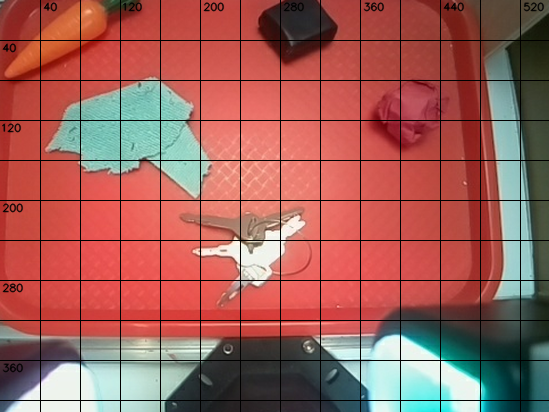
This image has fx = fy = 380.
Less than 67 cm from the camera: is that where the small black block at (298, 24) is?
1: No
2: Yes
2

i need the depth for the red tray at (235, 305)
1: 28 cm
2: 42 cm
1

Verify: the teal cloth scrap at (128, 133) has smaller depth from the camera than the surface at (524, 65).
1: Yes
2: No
1

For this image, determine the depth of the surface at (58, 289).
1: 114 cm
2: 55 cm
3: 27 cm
3

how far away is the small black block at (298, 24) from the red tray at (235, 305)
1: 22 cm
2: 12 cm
1

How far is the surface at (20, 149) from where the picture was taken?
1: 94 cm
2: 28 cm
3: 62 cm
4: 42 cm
2

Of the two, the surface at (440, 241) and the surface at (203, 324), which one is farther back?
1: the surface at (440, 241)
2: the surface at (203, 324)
1

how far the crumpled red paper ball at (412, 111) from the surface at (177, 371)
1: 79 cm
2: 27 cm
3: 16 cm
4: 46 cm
2

